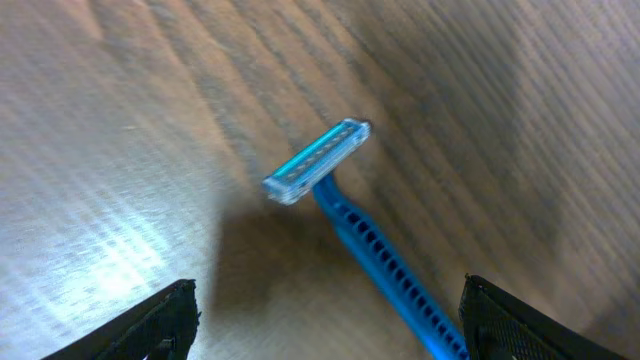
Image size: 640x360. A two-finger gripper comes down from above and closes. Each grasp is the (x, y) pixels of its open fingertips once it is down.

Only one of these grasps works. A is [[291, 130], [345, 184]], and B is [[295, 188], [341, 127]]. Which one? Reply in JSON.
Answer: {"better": "A", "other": "too_narrow"}

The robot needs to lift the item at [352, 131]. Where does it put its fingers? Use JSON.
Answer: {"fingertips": [[288, 118], [348, 195]]}

